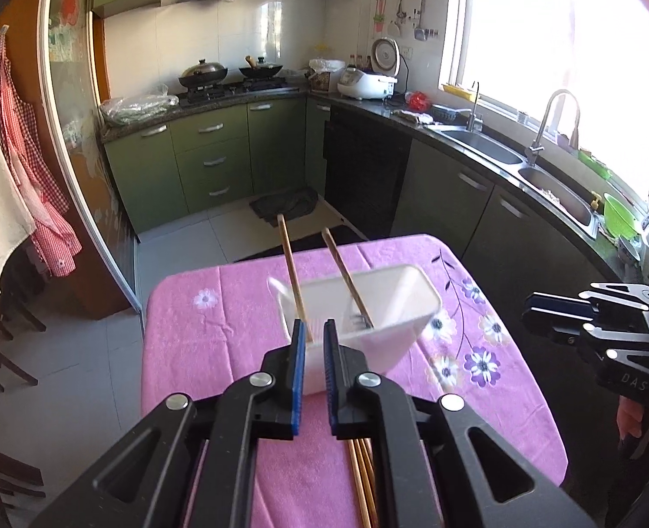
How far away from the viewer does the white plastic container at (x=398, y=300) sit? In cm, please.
26.8 cm
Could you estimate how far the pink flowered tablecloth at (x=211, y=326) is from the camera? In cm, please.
37.3 cm
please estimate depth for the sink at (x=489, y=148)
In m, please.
1.008 m
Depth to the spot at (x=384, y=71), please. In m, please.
1.279 m
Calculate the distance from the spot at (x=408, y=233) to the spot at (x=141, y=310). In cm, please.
141.9 cm
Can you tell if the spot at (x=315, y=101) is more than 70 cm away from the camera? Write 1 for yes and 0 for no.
1
